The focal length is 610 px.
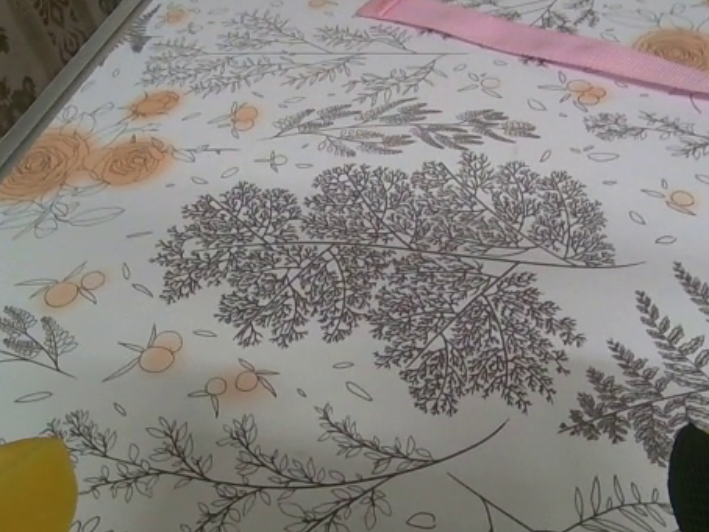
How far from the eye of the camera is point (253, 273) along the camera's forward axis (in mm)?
207

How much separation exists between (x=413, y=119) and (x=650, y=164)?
93 millimetres

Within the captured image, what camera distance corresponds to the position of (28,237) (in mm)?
228

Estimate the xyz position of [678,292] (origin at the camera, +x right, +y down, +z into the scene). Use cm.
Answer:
(9.9, 0.8, 18.5)

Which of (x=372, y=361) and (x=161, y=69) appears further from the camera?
(x=161, y=69)

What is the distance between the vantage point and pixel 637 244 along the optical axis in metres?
0.198

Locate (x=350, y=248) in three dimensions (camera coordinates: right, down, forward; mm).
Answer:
(-1, -6, 209)

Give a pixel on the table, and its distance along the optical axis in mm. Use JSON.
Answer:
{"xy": [374, 256], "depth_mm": 206}

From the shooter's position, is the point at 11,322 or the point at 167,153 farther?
the point at 167,153

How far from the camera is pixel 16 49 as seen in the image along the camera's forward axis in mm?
356

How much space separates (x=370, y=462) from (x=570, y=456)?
0.170 ft

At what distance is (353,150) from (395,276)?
0.066 meters

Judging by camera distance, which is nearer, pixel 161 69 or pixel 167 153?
pixel 167 153

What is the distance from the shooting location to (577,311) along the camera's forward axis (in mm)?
184

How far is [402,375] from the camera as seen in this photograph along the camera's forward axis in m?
0.177

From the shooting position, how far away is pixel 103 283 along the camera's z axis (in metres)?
0.211

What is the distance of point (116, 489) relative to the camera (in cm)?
16.4

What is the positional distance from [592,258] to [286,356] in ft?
0.337
